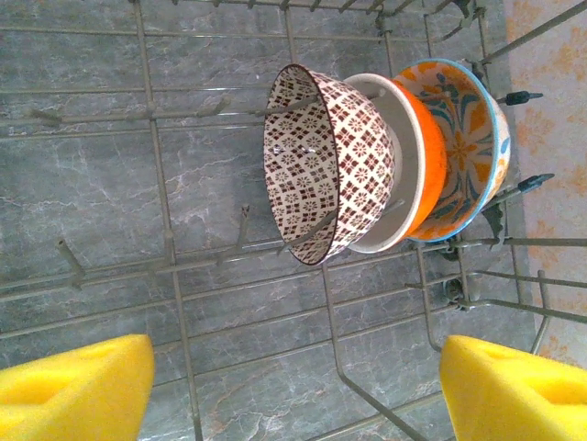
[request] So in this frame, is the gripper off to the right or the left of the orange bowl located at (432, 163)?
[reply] left
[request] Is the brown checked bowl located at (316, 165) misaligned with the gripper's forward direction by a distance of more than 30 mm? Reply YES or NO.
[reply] NO
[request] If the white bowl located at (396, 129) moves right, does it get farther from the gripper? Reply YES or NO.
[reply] YES
